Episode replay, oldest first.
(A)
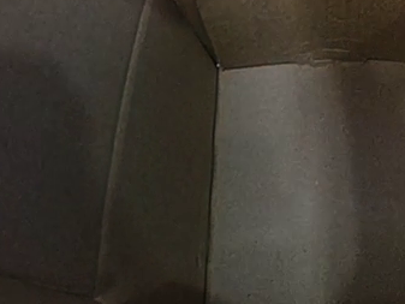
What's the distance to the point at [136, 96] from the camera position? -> 11.7 centimeters
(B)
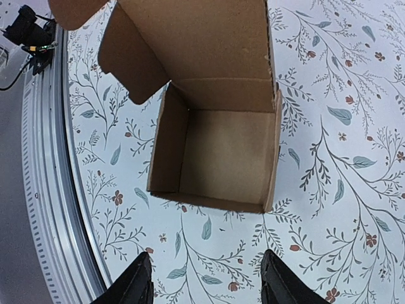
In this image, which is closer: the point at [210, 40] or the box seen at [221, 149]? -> the point at [210, 40]
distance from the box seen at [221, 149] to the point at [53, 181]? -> 28.8 centimeters
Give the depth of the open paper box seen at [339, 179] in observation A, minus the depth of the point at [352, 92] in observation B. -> -7.5 centimeters
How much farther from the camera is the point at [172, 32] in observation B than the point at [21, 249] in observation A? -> 6.6 centimeters
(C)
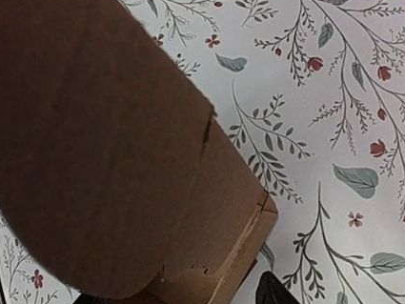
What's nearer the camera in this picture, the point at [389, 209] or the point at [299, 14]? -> the point at [389, 209]
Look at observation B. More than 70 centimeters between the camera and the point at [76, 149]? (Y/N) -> N
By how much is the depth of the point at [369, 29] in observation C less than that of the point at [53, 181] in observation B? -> 8.9 centimeters
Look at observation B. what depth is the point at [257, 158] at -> 22.4 centimeters
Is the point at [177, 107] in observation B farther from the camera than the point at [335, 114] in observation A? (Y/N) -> Y
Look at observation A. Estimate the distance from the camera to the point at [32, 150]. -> 8.3 centimeters
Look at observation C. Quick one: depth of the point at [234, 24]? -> 25.8 centimeters
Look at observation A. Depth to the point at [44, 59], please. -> 8.8 centimeters
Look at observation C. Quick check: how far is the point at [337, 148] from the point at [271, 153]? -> 4.7 centimeters
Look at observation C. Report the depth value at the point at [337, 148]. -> 21.0 centimeters
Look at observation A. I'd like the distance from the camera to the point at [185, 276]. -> 13.2 centimeters
